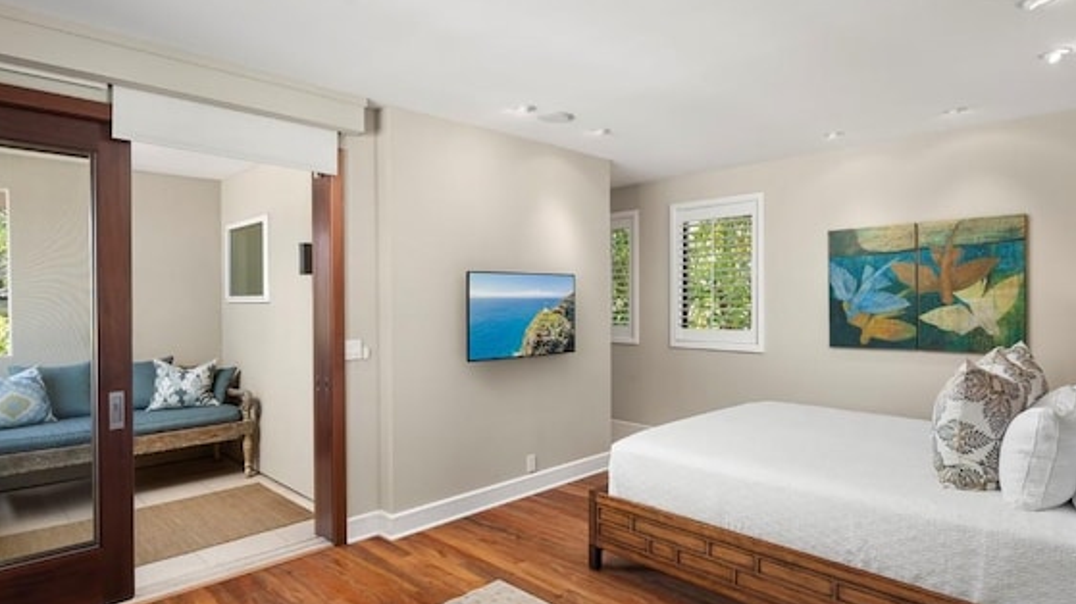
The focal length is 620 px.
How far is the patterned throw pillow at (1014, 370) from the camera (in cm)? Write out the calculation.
Edges: (992, 349), (1043, 395)
Actual size ≈ 31.5 cm
Apparent size = √((1043 − 992)² + (395 − 349)²) = 69 px
Depth = focal length × actual size ÷ apparent size = 620 × 31.5 ÷ 69 = 283.0 cm
